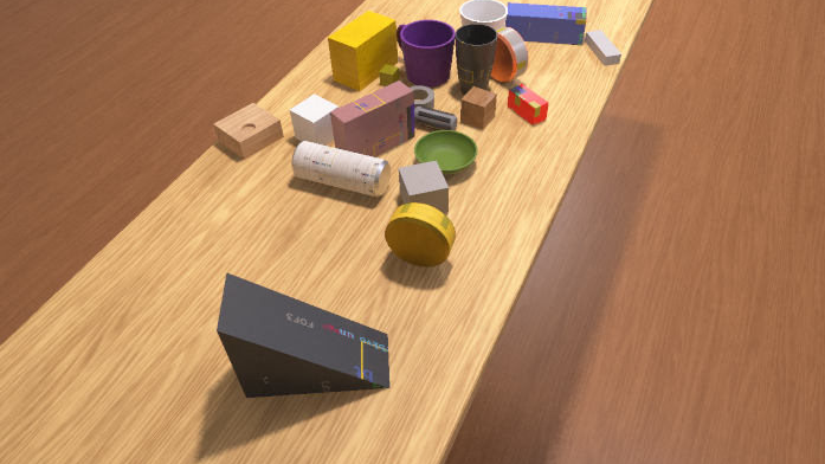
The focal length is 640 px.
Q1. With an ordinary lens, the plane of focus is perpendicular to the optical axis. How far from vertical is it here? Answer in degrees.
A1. 46

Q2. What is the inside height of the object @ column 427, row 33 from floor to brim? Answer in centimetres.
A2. 7.1

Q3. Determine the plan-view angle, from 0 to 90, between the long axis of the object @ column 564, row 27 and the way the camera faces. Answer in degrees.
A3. 79

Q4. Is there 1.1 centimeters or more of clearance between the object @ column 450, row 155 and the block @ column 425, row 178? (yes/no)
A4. no

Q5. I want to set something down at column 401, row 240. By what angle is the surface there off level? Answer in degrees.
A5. 90

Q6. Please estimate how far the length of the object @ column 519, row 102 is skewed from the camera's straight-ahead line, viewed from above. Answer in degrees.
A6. 32

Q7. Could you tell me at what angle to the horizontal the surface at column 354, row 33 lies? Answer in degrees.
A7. 0

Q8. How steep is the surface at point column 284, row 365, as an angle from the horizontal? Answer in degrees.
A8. 90

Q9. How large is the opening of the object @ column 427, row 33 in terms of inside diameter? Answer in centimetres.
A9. 8.3

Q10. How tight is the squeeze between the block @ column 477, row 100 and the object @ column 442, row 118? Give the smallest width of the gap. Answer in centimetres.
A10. 1.4

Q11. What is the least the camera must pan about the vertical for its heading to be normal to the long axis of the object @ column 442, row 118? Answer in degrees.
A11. 25

